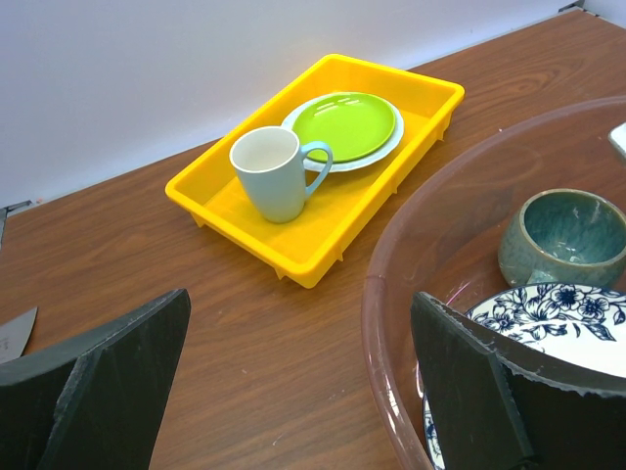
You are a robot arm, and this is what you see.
> Would you say the blue-floral plate at (572,322) sits to the left of the claw? Reply YES or NO.
NO.
> right or left: the dark teal mug at (565,235) position relative to gripper in the photo?
Right.
> Compared to the dark teal mug at (565,235), which way vertically is the blue-floral plate at (572,322) in the image, down or up?
Down.
